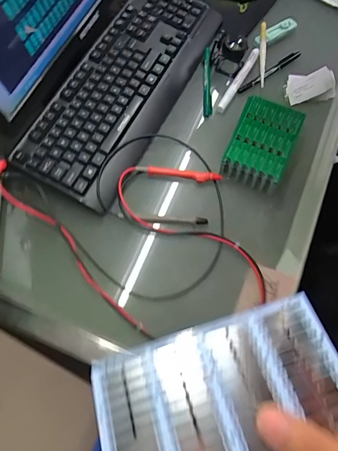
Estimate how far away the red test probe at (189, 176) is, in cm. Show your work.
Edges: (146, 172), (222, 179)
True span across the line of sight ≈ 11.4 cm
Apparent span = sqrt((222 - 146)^2 + (179 - 172)^2) = 76 px
Focal length ≈ 340 px
Distance from the camera = focal length * true span / apparent span = 340 * 11.4 / 76 = 51.0 cm
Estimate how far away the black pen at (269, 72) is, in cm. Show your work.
Edges: (237, 93), (300, 51)
True span across the line of sight ≈ 12.9 cm
Apparent span = sqrt((300 - 237)^2 + (93 - 51)^2) = 76 px
Distance from the camera = focal length * true span / apparent span = 340 * 12.9 / 76 = 57.7 cm
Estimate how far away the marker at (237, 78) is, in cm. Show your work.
Edges: (258, 48), (218, 112)
True span across the line of sight ≈ 12.7 cm
Apparent span = sqrt((258 - 218)^2 + (112 - 48)^2) = 75 px
Distance from the camera = focal length * true span / apparent span = 340 * 12.7 / 75 = 57.6 cm
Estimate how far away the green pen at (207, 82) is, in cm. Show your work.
Edges: (207, 46), (207, 117)
True span across the line of sight ≈ 11.8 cm
Apparent span = 117 - 46 = 71 px
Distance from the camera = focal length * true span / apparent span = 340 * 11.8 / 71 = 56.5 cm
